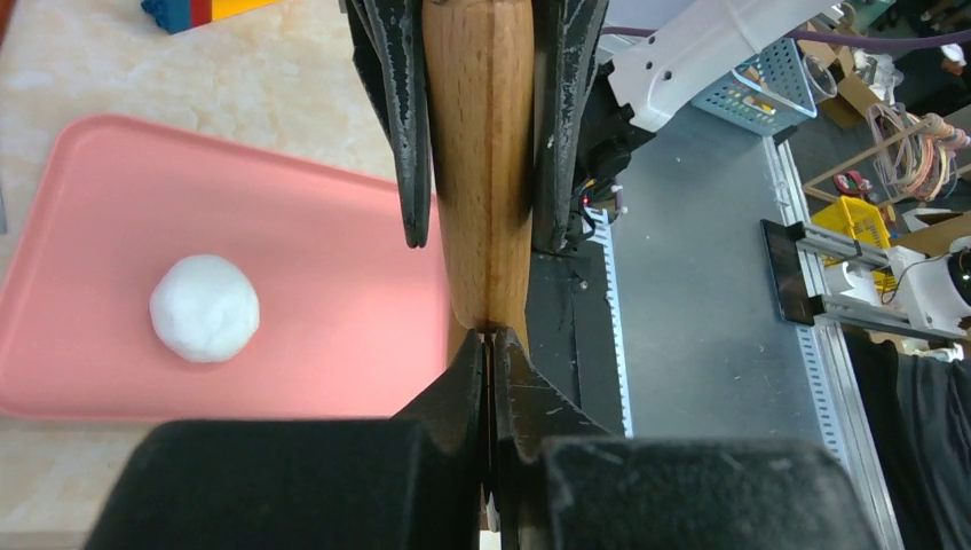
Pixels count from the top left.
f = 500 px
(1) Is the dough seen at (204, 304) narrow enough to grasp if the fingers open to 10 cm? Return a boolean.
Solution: True
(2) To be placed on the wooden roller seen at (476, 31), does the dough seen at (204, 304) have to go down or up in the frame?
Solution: Up
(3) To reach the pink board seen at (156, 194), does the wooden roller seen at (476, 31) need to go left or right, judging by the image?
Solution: Left
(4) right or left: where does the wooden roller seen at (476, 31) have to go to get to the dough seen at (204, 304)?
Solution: Left
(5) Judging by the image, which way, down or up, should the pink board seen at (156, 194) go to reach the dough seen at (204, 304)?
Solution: Down
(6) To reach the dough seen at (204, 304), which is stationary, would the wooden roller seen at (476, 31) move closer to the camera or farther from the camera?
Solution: Farther
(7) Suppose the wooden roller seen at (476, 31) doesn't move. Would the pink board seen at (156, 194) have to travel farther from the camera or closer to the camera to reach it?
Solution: Closer
